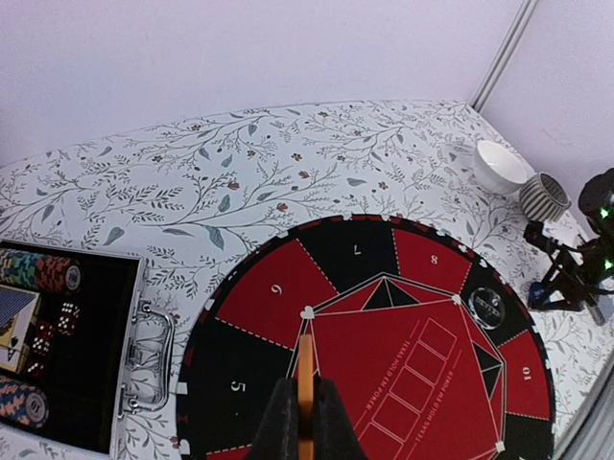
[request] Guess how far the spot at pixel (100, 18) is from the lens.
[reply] Approx. 31.0cm.
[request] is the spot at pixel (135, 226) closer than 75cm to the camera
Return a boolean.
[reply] True
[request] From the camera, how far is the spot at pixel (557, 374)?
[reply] Approx. 34.7cm.
